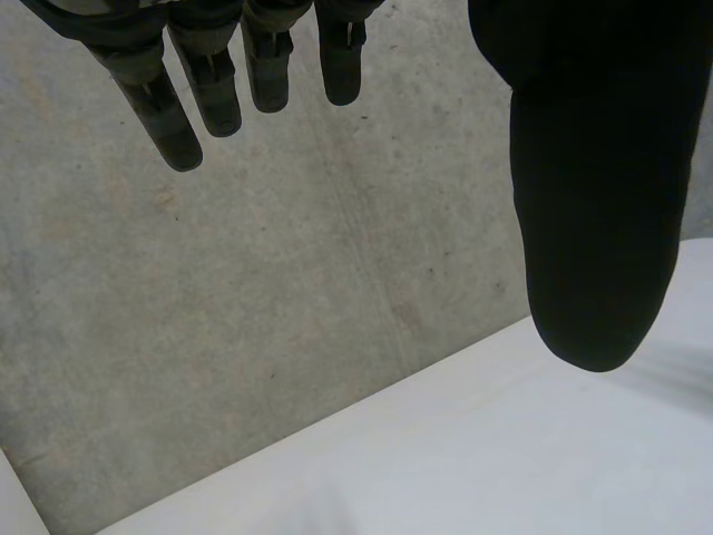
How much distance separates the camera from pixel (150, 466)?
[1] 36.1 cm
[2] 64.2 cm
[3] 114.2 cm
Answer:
[2]
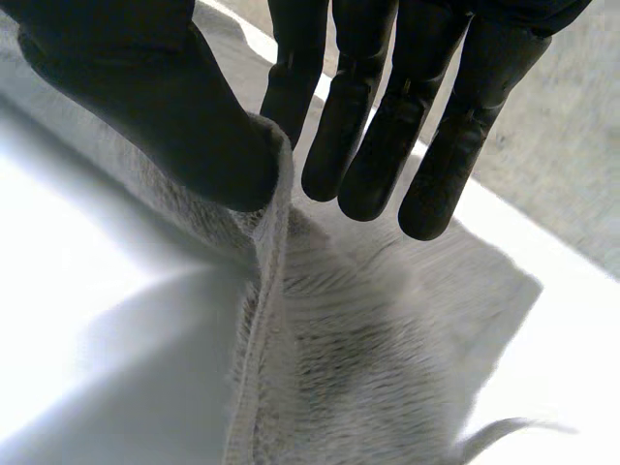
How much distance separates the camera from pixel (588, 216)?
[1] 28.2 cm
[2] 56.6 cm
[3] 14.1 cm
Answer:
[2]
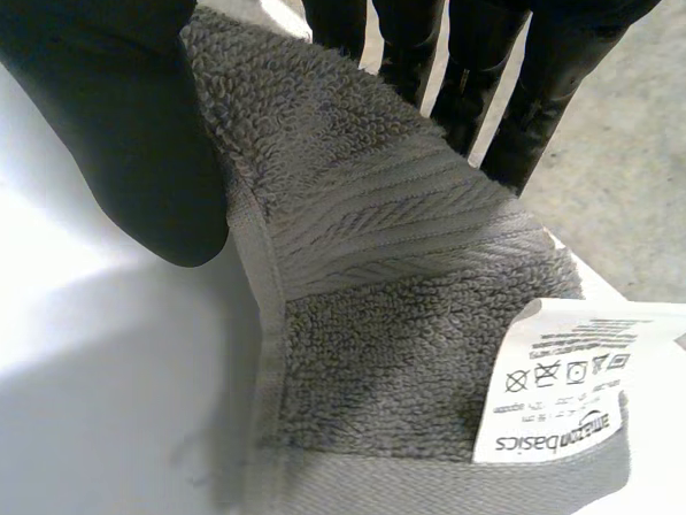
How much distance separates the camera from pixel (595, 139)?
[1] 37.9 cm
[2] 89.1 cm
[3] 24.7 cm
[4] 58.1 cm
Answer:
[4]
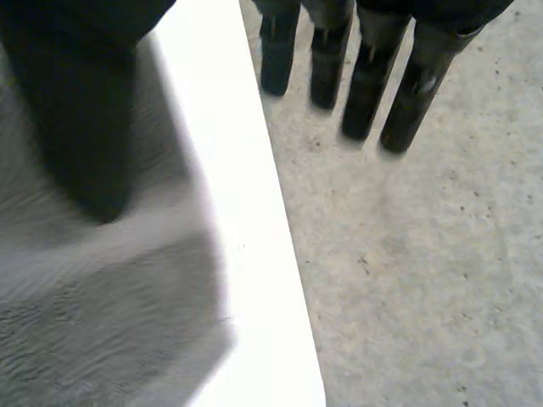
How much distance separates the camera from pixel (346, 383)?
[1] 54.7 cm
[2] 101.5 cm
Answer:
[1]
